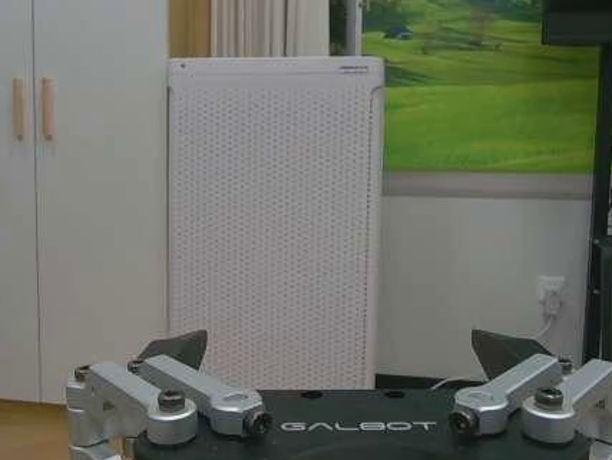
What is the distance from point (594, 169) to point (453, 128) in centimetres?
45.2

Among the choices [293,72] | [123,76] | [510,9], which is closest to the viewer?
[293,72]

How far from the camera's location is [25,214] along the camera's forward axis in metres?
1.634

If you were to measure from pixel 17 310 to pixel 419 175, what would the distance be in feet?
4.363

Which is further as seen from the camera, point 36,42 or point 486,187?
point 486,187

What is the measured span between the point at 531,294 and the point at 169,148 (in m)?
1.268

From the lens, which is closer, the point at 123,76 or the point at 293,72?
the point at 293,72

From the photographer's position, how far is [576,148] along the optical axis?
5.951ft

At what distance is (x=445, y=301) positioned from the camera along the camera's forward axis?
1.956 metres

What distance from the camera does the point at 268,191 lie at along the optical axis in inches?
57.38

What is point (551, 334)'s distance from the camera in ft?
6.234

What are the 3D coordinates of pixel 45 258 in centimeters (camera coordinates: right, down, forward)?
(-75.6, 8.3, 164.1)

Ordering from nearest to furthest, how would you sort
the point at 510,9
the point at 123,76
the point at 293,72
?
the point at 293,72 < the point at 123,76 < the point at 510,9

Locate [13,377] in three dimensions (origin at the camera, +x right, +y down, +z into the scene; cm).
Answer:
(-87.8, 44.3, 170.6)

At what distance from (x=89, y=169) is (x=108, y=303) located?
1.254 feet

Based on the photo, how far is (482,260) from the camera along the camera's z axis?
191.4 cm

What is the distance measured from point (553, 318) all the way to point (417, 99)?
2.851 ft

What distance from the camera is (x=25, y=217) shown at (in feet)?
5.364

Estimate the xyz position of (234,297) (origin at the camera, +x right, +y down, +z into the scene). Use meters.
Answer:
(-0.190, 0.179, 1.508)

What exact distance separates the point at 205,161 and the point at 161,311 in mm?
449

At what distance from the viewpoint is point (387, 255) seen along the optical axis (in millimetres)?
1971

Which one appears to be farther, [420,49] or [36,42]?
[420,49]

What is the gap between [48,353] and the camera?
5.497 feet
